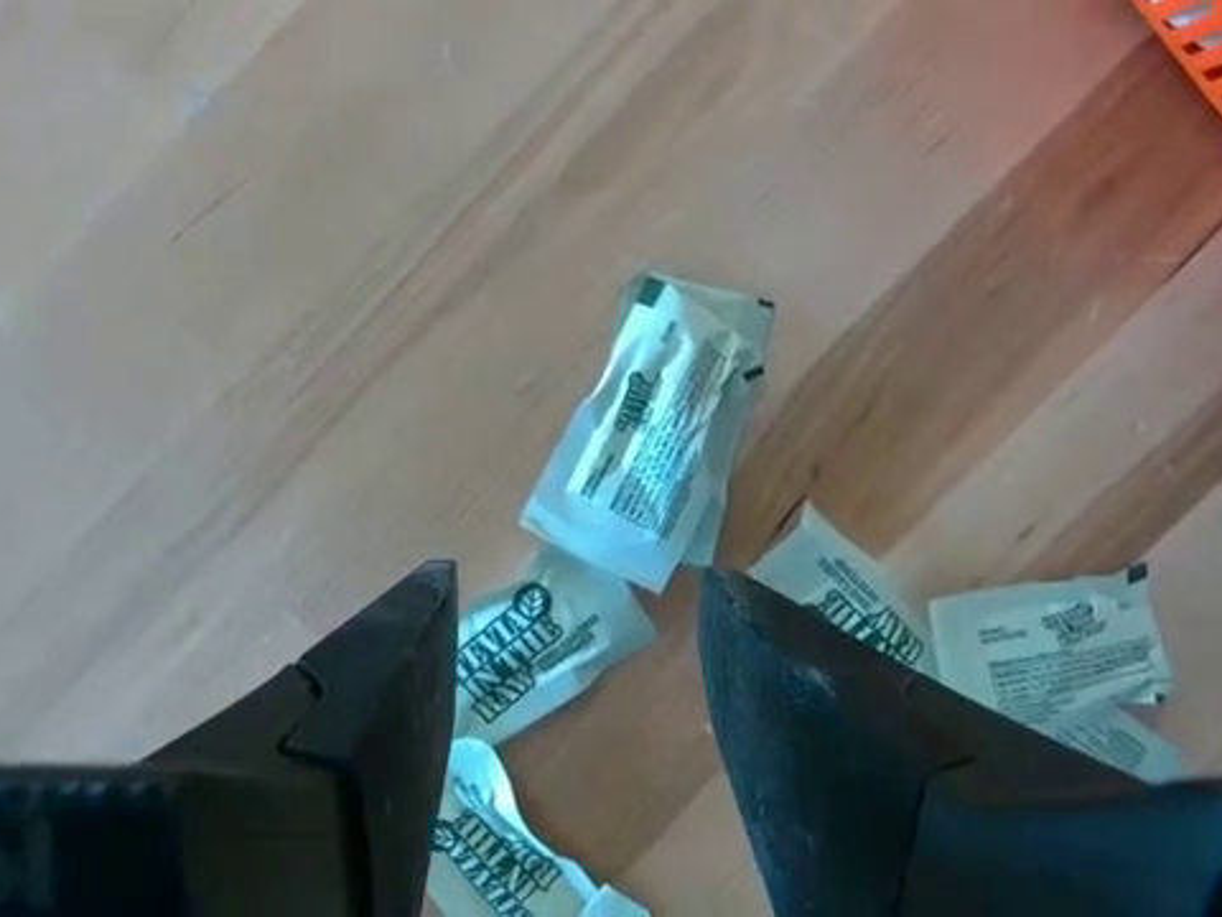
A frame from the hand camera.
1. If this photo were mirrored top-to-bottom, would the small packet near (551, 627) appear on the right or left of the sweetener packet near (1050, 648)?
left
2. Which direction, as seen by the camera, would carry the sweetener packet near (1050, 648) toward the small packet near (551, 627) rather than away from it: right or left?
left
